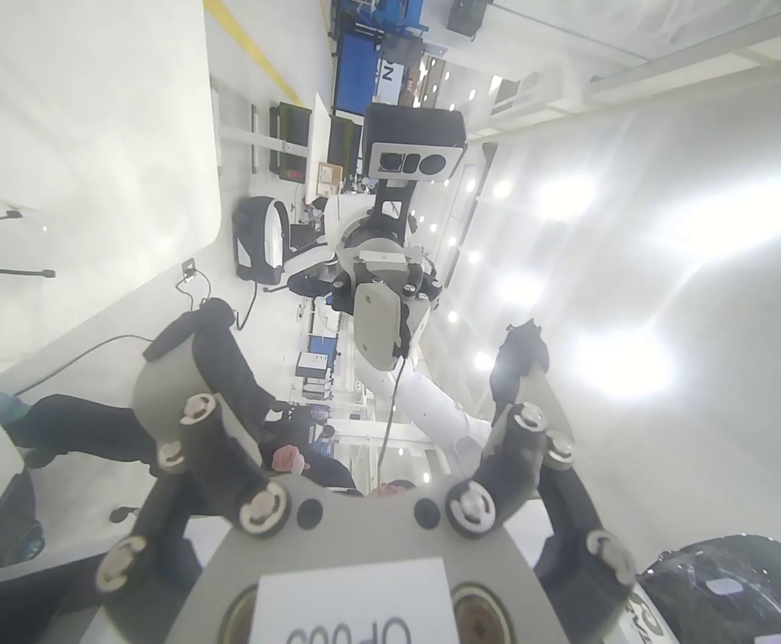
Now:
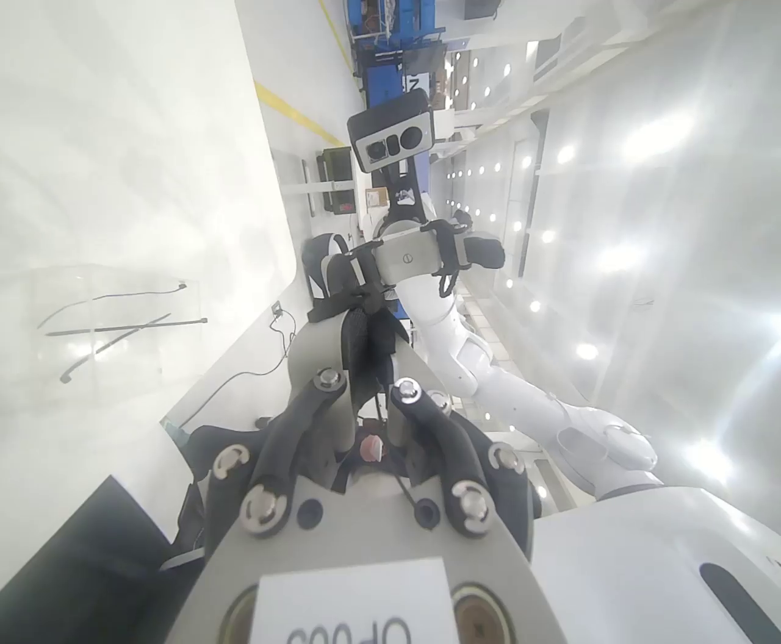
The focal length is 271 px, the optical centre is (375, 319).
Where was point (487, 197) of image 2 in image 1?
[432, 206]
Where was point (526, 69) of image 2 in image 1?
[487, 100]
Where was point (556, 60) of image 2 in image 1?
[512, 103]
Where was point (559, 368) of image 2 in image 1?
[460, 374]
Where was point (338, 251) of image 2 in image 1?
[277, 219]
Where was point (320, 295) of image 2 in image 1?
[246, 263]
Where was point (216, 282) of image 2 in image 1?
[91, 224]
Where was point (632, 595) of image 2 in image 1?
hidden
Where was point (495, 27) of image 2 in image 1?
[471, 48]
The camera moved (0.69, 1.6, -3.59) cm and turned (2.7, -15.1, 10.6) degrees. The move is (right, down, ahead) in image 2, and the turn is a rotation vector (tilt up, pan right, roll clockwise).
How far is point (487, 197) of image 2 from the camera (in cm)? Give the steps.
In image 1: (432, 206)
Lens distortion: small
Corrected for the turn = (432, 206) rotated by (-2.7, 15.1, -10.6) degrees = (487, 196)
Disparity in y = 196 − 197 = -1 px, too small to triangulate
Depth ≈ 622.6 cm
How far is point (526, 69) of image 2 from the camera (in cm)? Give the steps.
In image 1: (487, 100)
Lens distortion: small
Corrected for the turn = (487, 100) rotated by (-2.7, 15.1, -10.6) degrees = (527, 68)
Disparity in x = 527 − 526 = 1 px, too small to triangulate
Depth ≈ 480.1 cm
